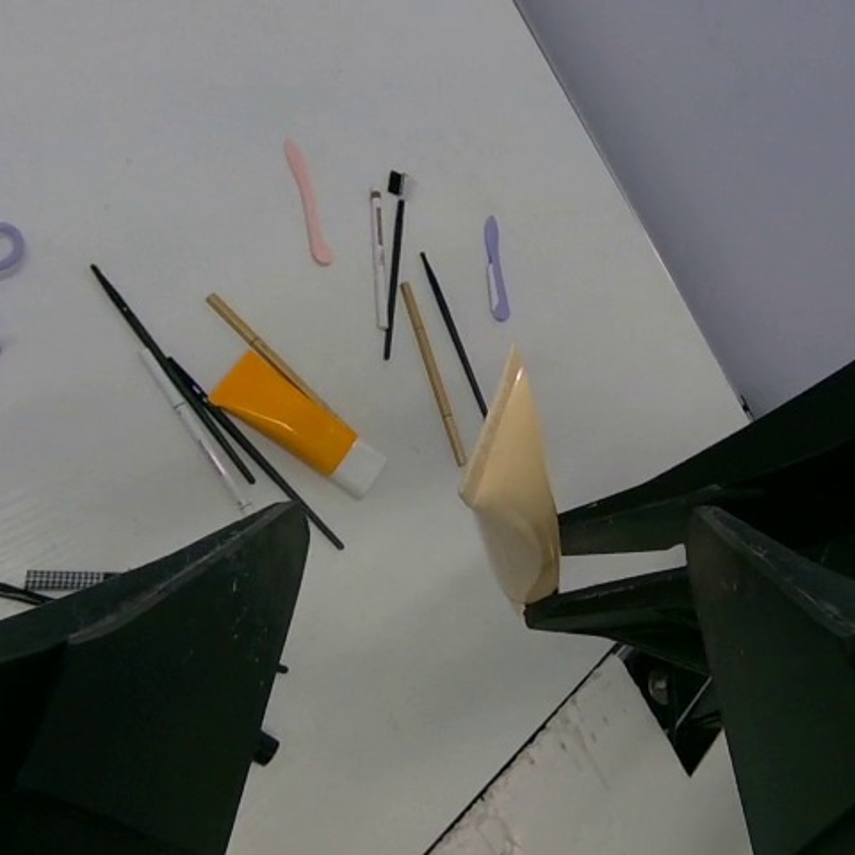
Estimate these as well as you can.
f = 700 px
Q1. From this photo, how wide is the orange tube near (253, 392), in inches? Just the number.
A1. 1.4

Q2. Can you tell how far the slim tan stick near (408, 293) is from the camera, in inches? Just the number.
A2. 21.5

Q3. Need the orange tube near (253, 392)'s length. In inches, please. Just the number.
A3. 4.5

